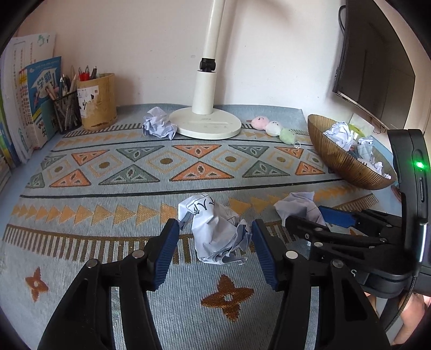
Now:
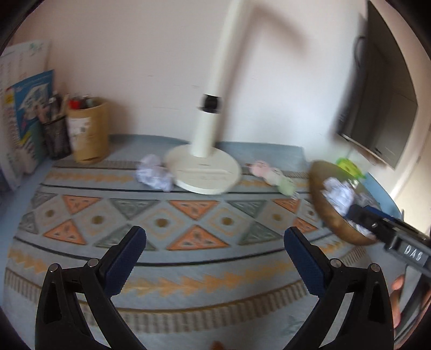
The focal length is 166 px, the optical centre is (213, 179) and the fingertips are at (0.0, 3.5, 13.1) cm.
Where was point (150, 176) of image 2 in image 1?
[154, 123]
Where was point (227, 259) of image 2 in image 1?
[231, 188]
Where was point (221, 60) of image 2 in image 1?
[213, 29]
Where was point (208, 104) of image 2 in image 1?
[205, 65]
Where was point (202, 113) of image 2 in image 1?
[200, 73]
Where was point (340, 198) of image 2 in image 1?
[341, 134]
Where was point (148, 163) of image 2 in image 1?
[152, 113]
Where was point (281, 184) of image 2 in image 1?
[281, 133]
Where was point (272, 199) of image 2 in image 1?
[274, 146]
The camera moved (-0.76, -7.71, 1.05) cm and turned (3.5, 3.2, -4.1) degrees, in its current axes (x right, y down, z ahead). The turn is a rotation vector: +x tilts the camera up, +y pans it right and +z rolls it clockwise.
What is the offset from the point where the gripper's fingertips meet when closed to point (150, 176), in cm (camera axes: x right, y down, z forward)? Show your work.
In image 1: (154, 123)
Lens distortion: too large to triangulate
Estimated depth ≈ 23.6 cm
Right of the camera ≈ -9.6 cm
Down from the camera ≈ -0.5 cm
Offset = (right, down, depth) − fingertips = (-9.6, -0.5, 23.6) − (0.0, 3.5, 13.1) = (-9.6, -4.0, 10.5) cm
Between the fingers? no
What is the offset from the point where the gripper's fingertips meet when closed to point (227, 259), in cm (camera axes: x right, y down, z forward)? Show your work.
In image 1: (231, 188)
Lens distortion: too large to triangulate
Estimated depth ≈ 19.3 cm
Right of the camera ≈ 1.7 cm
Down from the camera ≈ 10.1 cm
Offset = (right, down, depth) − fingertips = (1.7, 10.1, 19.3) − (0.0, 3.5, 13.1) = (1.7, 6.6, 6.2) cm
Between the fingers? no
